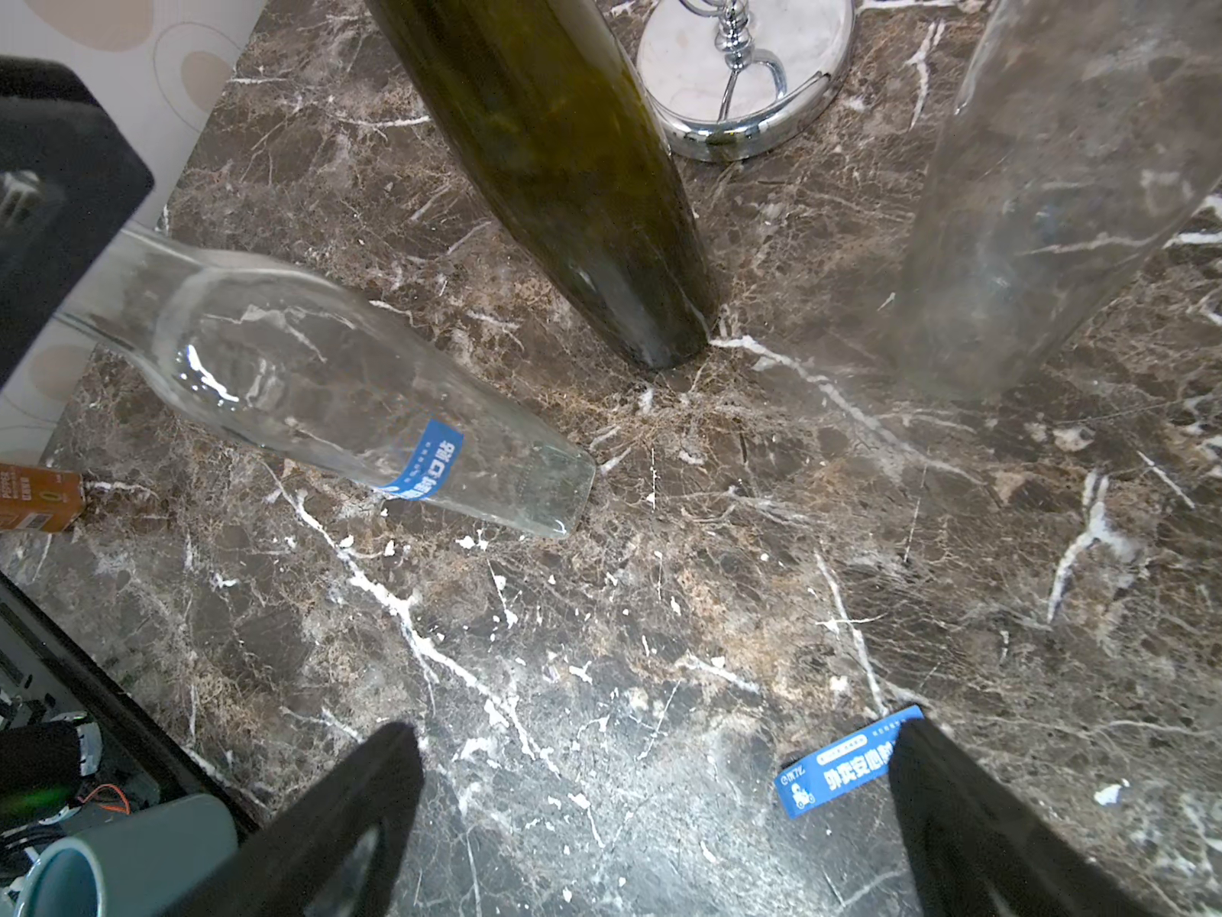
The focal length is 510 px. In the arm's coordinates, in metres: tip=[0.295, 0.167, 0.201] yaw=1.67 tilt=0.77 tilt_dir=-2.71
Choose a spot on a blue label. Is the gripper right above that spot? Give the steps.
Blue label: at (441, 444)
Where the gripper would land: (764, 653)
Error right in the image ≈ -0.109 m
Error up in the image ≈ 0.080 m
Image right, in the arm's axes = (cos(yaw), sin(yaw)) = (cos(1.67), sin(1.67)) = (-0.099, 0.995)
Image up, in the arm's axes = (-sin(yaw), cos(yaw)) = (-0.995, -0.099)
Move = error right × image right + error up × image up = -0.109 × (-0.099, 0.995) + 0.080 × (-0.995, -0.099) = (-0.069, -0.116) m
Goal = tip + move = (0.295, 0.167) + (-0.069, -0.116) = (0.226, 0.051) m
Distance to move = √((-0.069)² + (-0.116)²) = 0.135 m
Lined up (within 0.02 m)? 0.135 ≥ 0.02, so no
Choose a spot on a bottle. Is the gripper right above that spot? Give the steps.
Bottle: at (522, 74)
Where the gripper would land: (764, 653)
Error right in the image ≈ -0.041 m
Error up in the image ≈ 0.161 m
Image right, in the arm's axes = (cos(yaw), sin(yaw)) = (cos(1.67), sin(1.67)) = (-0.099, 0.995)
Image up, in the arm's axes = (-sin(yaw), cos(yaw)) = (-0.995, -0.099)
Move = error right × image right + error up × image up = -0.041 × (-0.099, 0.995) + 0.161 × (-0.995, -0.099) = (-0.156, -0.057) m
Goal = tip + move = (0.295, 0.167) + (-0.156, -0.057) = (0.139, 0.110) m
Distance to move = √((-0.156)² + (-0.057)²) = 0.166 m
Lined up (within 0.02 m)? 0.166 ≥ 0.02, so no
